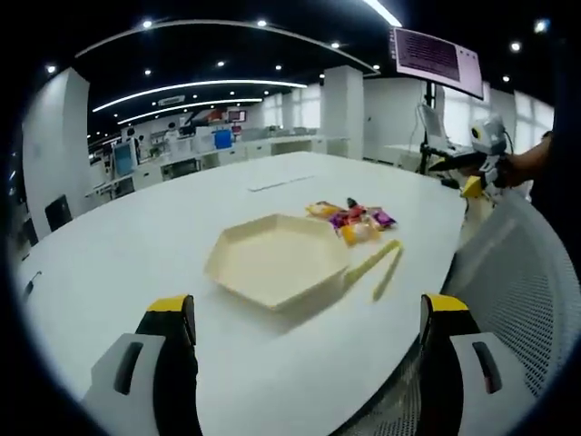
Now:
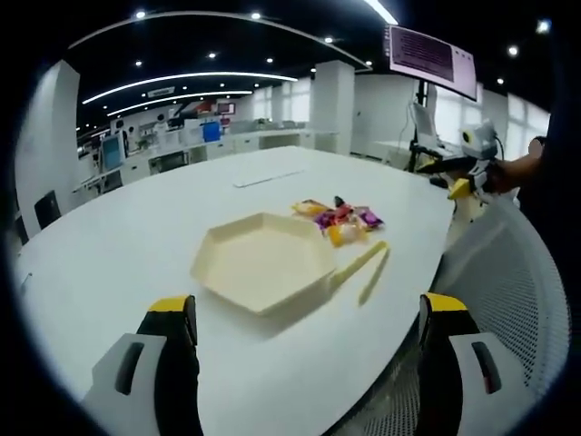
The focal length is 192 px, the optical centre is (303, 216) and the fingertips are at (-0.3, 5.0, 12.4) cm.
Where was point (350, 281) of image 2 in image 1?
[364, 278]
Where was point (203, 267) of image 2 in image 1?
[217, 265]
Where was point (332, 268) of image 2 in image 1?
[345, 265]
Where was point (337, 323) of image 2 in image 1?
[350, 320]
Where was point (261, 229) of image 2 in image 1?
[276, 229]
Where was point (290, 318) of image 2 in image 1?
[304, 314]
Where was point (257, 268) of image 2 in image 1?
[271, 266]
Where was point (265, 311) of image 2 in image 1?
[279, 306]
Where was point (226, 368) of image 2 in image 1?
[237, 363]
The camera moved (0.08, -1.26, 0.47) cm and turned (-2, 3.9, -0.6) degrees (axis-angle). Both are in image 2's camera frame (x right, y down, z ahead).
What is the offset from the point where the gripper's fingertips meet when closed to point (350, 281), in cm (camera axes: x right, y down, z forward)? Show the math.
In image 1: (364, 278)
Lens distortion: too large to triangulate
Depth by eye: about 26.5 cm
Right of the camera: about 6.9 cm
Down from the camera: about 9.5 cm
From the fingertips = (right, down, depth) - fingertips = (6.9, 9.5, 26.5) - (-0.3, 5.0, 12.4) = (7.2, 4.5, 14.1) cm
Between the fingers? no
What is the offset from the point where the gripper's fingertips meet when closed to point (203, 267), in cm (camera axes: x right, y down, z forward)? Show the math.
In image 1: (217, 265)
Lens distortion: too large to triangulate
Depth by eye: about 25.4 cm
Right of the camera: about -15.1 cm
Down from the camera: about 7.7 cm
From the fingertips = (right, down, depth) - fingertips = (-15.1, 7.7, 25.4) - (-0.3, 5.0, 12.4) = (-14.8, 2.7, 13.0) cm
Between the fingers? no
